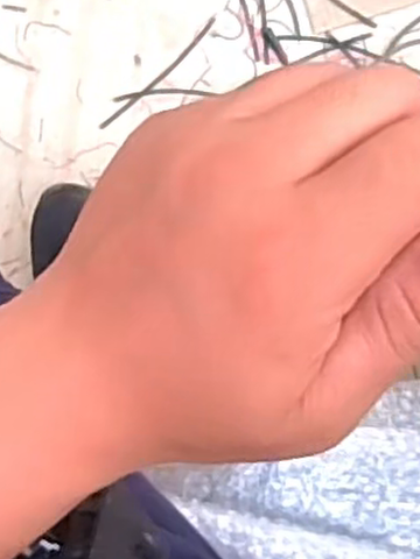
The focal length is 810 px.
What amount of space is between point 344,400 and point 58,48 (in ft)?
2.19

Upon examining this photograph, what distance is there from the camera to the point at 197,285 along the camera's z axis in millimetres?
169

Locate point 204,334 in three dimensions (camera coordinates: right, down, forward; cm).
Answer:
(-0.1, 1.1, 17.2)

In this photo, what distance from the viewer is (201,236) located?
16.9cm

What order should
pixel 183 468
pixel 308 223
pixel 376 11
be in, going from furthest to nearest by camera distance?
pixel 376 11
pixel 183 468
pixel 308 223

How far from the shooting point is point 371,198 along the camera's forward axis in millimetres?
162

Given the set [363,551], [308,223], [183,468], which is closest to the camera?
[308,223]

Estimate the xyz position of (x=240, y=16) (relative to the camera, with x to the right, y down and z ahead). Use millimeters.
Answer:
(30, -252, 753)

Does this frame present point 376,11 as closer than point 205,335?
No

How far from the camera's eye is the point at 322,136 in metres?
0.17

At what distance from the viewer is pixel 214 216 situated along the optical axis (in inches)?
6.60

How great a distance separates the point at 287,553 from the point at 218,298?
353 mm

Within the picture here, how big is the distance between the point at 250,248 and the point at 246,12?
0.64 meters

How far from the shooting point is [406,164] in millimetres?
163

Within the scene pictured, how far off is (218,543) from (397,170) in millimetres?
361

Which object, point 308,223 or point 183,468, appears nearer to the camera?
point 308,223

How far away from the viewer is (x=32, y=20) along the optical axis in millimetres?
772

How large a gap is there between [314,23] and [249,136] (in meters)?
0.62

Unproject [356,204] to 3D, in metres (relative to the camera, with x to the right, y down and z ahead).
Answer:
(0.029, -0.015, 0.162)

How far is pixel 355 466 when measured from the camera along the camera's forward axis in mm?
530

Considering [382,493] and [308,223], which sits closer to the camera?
[308,223]

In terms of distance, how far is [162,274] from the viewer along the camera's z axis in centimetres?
17.4

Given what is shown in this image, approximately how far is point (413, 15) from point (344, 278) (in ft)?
2.11
